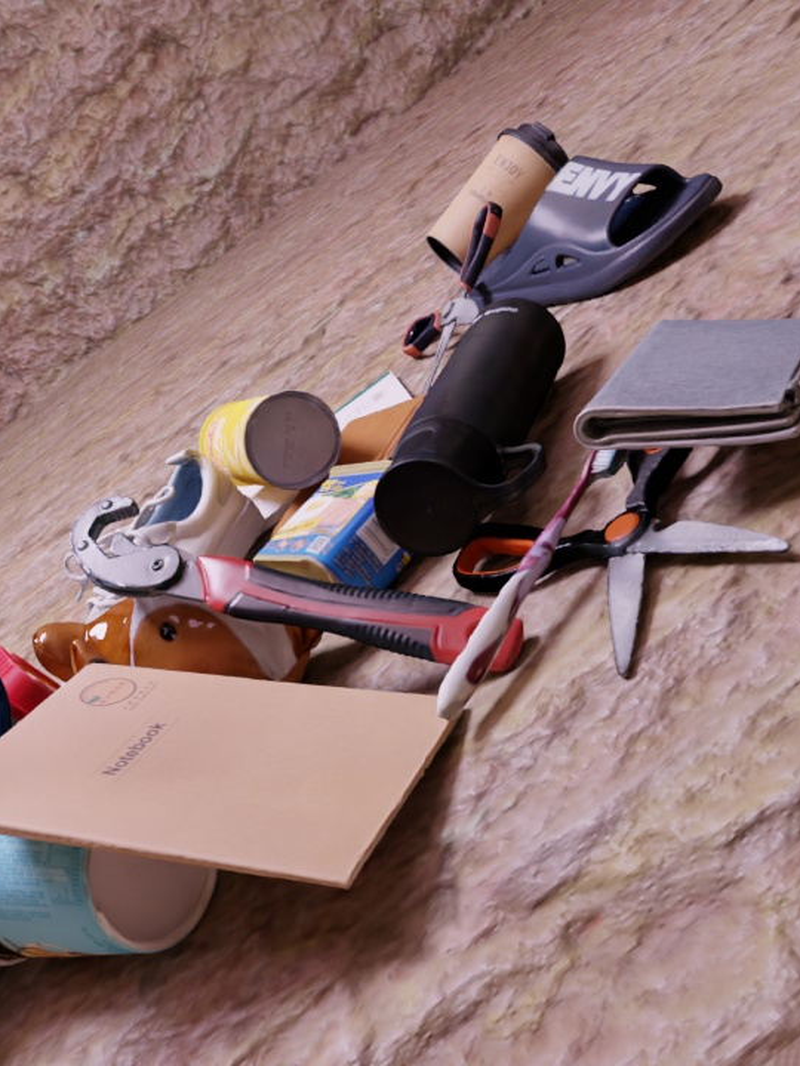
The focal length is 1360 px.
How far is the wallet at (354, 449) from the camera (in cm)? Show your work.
Opposite edges: (274, 532), (420, 397)
Physical span across the view ≈ 14.2 cm
Span in pixels = √((420 - 274)² + (532 - 397)²) = 199 px
Depth = focal length · physical span / span in pixels = 1360 · 14.2 / 199 = 97.0 cm
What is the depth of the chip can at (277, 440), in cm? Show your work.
Opposite edges: (198, 440), (340, 440)
Physical span across the view ≈ 10.7 cm
Span in pixels = 340 - 198 = 142 px
Depth = focal length · physical span / span in pixels = 1360 · 10.7 / 142 = 102.5 cm
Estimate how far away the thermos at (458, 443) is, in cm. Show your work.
Opposite edges: (553, 315), (412, 552)
Physical span across the view ≈ 16.6 cm
Span in pixels = √((553 - 412)² + (552 - 315)²) = 276 px
Depth = focal length · physical span / span in pixels = 1360 · 16.6 / 276 = 81.8 cm
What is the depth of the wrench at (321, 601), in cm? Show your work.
Opposite edges: (73, 530), (513, 664)
Physical span across the view ≈ 23.8 cm
Span in pixels = √((513 - 73)² + (664 - 530)²) = 460 px
Depth = focal length · physical span / span in pixels = 1360 · 23.8 / 460 = 70.4 cm
